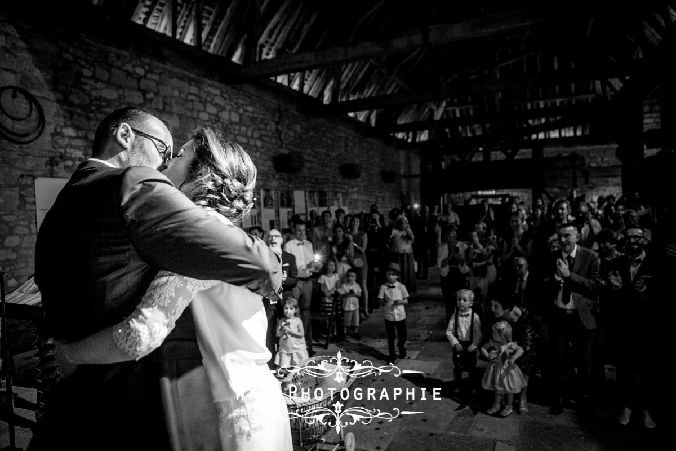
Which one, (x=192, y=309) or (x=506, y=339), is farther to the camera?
(x=506, y=339)

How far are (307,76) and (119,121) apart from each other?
9.52 meters

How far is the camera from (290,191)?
31.3 ft

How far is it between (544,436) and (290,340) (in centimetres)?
227

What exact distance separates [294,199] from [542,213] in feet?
17.3

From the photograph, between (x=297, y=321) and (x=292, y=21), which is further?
(x=292, y=21)

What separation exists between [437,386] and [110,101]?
545 cm

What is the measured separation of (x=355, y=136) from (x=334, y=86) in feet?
9.26

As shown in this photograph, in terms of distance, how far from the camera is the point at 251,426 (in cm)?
115

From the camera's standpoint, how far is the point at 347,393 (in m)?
2.99

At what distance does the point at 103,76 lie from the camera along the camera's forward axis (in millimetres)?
5617

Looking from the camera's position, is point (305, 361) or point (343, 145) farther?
point (343, 145)

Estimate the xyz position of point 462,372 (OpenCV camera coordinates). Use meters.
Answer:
(1.26, 1.48, 4.22)

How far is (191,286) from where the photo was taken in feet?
3.58

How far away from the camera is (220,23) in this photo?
7.30 m

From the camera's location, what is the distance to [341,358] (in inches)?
119

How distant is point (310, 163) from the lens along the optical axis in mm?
10625

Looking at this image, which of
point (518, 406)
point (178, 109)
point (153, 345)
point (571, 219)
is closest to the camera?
point (153, 345)

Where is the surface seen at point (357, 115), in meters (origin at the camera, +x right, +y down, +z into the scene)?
(0.61, -3.48, 13.20)

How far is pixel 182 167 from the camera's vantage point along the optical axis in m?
1.27

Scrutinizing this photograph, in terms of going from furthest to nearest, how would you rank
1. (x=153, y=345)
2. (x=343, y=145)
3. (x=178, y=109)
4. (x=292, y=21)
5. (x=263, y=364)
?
(x=343, y=145) → (x=292, y=21) → (x=178, y=109) → (x=263, y=364) → (x=153, y=345)

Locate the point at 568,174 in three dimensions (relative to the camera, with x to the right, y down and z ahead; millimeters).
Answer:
(8165, -1809, 14844)

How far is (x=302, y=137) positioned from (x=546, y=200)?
1276 cm
